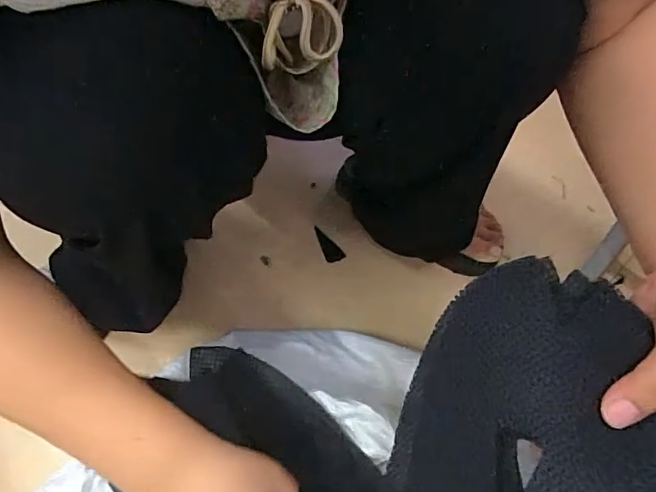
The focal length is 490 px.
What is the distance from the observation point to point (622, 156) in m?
0.322

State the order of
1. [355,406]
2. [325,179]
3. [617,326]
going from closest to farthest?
[617,326], [355,406], [325,179]

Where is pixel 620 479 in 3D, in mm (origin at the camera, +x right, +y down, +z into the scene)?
(144, 114, 239)

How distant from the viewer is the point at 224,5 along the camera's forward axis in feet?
0.825

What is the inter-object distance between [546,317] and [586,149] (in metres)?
0.147

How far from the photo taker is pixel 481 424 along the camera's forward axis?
0.287 metres

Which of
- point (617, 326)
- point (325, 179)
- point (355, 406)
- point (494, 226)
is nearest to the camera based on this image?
point (617, 326)

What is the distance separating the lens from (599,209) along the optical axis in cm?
66.5

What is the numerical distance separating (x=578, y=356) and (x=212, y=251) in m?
0.444

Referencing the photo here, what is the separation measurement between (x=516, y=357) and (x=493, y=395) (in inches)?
1.07

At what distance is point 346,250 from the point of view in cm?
64.7

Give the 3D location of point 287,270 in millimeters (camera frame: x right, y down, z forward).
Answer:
(-52, 32, 625)

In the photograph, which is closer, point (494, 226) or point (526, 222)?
point (494, 226)

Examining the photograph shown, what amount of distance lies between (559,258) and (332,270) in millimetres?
316

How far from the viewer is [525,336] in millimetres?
277

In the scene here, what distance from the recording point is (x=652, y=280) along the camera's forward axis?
281 mm

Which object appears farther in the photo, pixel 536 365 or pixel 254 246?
pixel 254 246

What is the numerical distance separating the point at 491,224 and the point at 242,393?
14.92 inches

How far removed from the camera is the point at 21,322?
283mm

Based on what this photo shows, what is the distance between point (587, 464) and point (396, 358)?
0.817ft

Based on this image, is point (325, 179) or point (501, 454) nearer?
point (501, 454)

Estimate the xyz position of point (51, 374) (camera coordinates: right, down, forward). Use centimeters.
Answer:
(-16.2, 7.5, 28.5)

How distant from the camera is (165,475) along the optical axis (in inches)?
11.77
